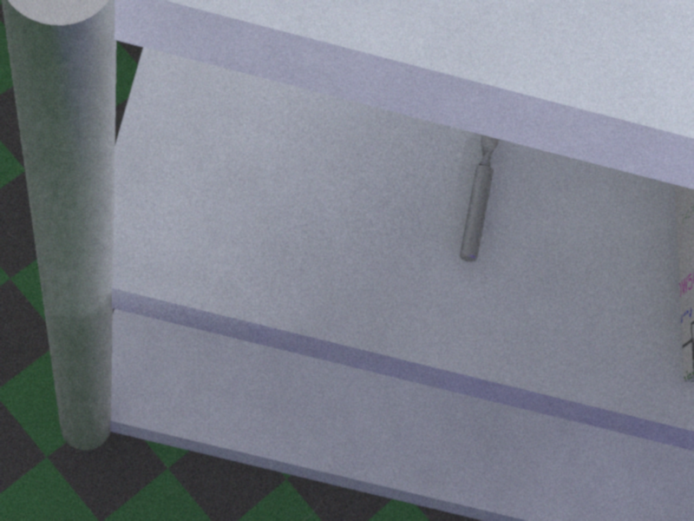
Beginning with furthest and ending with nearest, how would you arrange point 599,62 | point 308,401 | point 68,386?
point 308,401, point 68,386, point 599,62

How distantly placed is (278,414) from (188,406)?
3.2 centimetres

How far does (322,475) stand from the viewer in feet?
1.765

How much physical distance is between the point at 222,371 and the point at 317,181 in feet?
0.517

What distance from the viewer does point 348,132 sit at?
0.402 metres

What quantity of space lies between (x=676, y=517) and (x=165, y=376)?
190 millimetres

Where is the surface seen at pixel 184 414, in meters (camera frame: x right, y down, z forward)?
(-0.057, 0.054, 0.531)

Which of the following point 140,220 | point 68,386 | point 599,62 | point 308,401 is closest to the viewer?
point 599,62

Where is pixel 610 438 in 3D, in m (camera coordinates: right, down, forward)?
(0.096, 0.065, 0.551)

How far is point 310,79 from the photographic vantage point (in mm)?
248

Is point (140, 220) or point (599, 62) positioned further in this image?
point (140, 220)

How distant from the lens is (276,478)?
0.547m

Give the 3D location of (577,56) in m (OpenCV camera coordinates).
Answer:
(0.037, -0.032, 0.241)

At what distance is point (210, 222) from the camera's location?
38.8 cm

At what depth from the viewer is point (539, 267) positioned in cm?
39.8

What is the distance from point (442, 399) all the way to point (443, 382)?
0.497 ft

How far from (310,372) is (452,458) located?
2.32 inches

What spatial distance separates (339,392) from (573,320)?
162mm

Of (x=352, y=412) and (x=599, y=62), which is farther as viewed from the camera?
(x=352, y=412)

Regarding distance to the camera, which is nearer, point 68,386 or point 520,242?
point 520,242

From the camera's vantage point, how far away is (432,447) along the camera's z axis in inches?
21.27

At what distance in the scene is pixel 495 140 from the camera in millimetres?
404

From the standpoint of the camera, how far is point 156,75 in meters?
0.399
